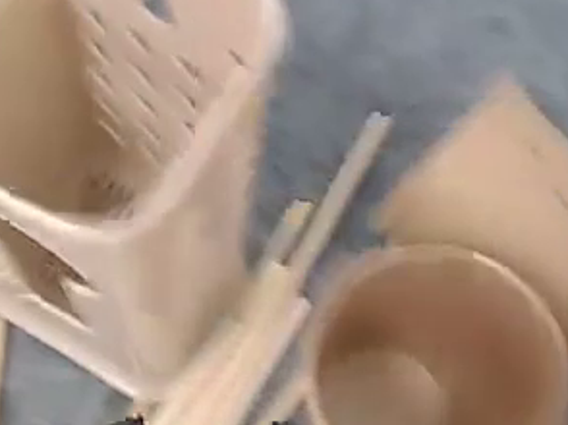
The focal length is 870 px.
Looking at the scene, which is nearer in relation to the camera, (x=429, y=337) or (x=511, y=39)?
(x=429, y=337)

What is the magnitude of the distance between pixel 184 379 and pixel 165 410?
14mm

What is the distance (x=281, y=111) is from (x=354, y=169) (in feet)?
0.14

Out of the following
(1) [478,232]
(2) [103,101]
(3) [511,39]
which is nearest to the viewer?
(1) [478,232]

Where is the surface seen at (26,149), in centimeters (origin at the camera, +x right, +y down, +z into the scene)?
(-9.4, -2.3, 31.7)

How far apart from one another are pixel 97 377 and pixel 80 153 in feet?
0.30

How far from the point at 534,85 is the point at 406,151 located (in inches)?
2.53

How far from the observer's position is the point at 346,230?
0.36 metres

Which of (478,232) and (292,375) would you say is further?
(292,375)

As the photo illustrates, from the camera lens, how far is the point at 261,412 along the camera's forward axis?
0.33 m

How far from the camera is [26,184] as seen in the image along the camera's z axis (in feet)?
1.09

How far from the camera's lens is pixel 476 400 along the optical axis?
0.31 meters

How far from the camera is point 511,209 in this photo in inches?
11.70

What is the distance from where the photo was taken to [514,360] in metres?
0.28

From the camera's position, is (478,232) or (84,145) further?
(84,145)

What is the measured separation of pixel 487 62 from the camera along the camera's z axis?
39.6 centimetres

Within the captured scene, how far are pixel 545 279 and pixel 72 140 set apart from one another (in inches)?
7.19

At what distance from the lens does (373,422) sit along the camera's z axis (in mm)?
329

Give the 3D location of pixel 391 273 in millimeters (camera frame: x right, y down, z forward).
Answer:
(34, 19, 276)

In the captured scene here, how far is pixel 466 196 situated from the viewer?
296mm

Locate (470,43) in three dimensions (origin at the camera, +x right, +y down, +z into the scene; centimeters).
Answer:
(8.1, -7.3, 40.0)

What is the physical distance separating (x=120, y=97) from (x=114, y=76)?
0.01 metres

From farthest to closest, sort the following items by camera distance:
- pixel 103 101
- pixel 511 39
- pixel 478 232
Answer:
1. pixel 511 39
2. pixel 103 101
3. pixel 478 232
